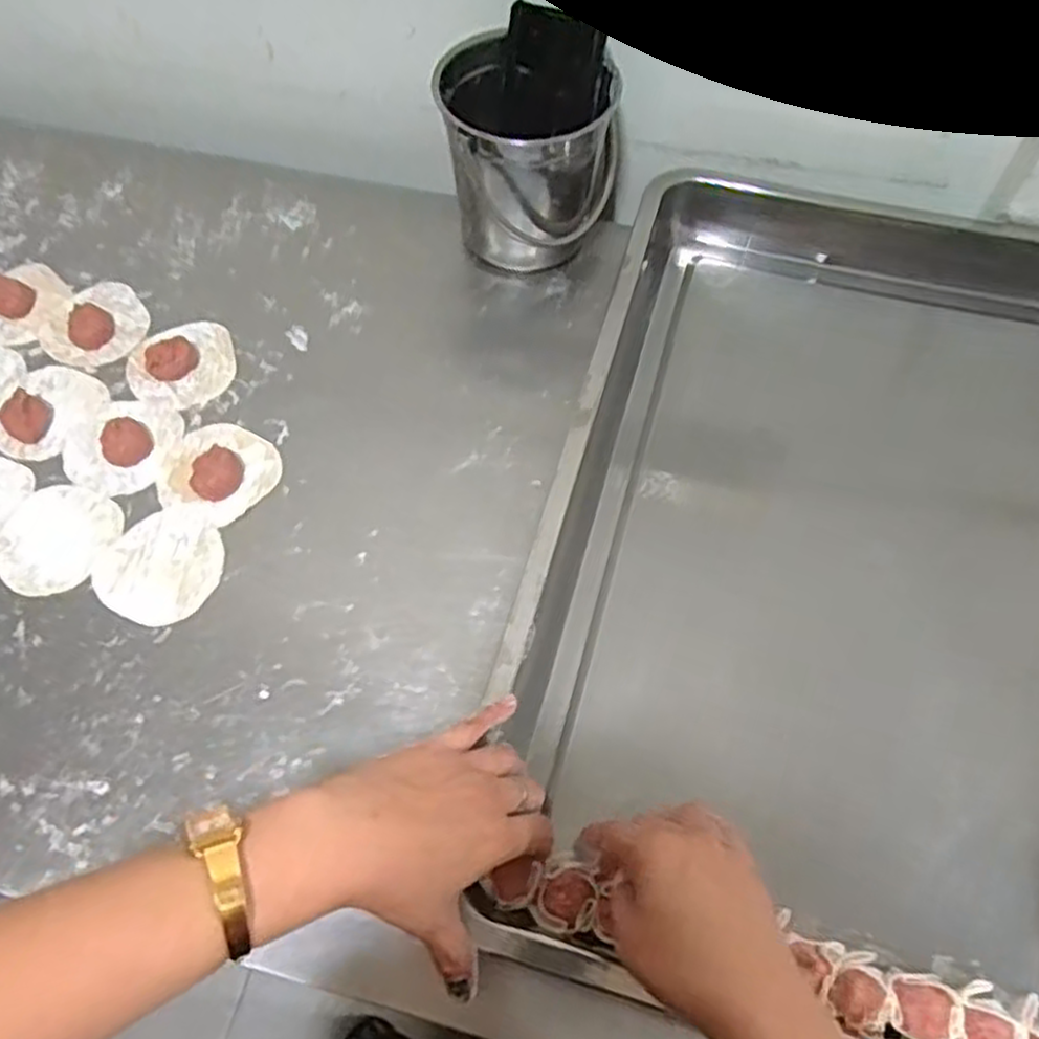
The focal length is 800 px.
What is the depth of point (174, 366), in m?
0.612
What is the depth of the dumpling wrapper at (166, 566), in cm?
54.8
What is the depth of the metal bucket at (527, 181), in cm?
63.8
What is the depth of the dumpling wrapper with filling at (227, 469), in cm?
57.7
